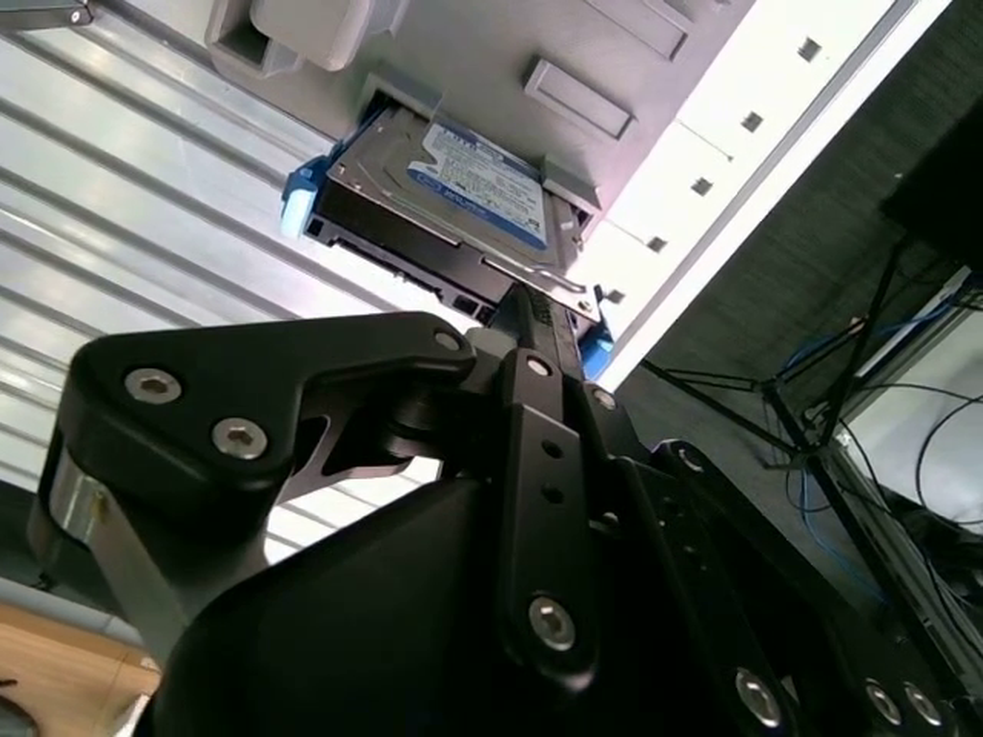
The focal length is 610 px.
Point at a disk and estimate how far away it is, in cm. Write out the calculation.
Pixel: (463, 191)
Edge pixels: (339, 158), (567, 271)
Apparent size = sqrt((567 - 339)^2 + (271 - 158)^2) = 254 px
Real size ≈ 8.7 cm
Distance = focal length * real size / apparent size = 610 * 8.7 / 254 = 20.9 cm
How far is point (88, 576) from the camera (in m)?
0.078
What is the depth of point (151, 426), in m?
0.068
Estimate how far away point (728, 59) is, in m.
0.299
